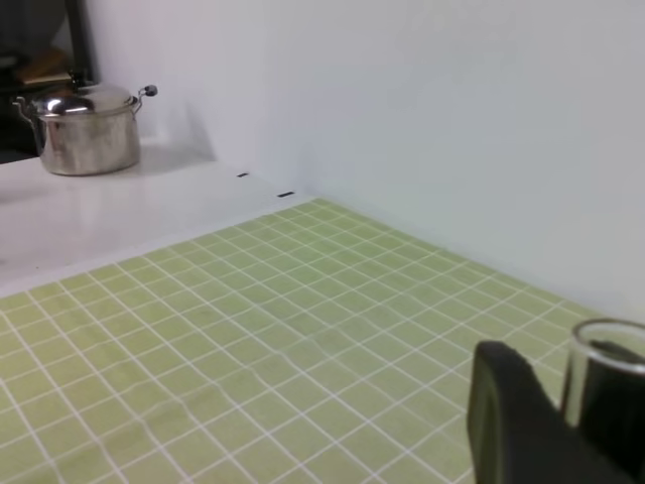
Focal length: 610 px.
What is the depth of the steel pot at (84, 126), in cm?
126.9
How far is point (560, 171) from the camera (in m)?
0.72
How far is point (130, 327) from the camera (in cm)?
69.6
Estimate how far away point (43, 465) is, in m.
0.51
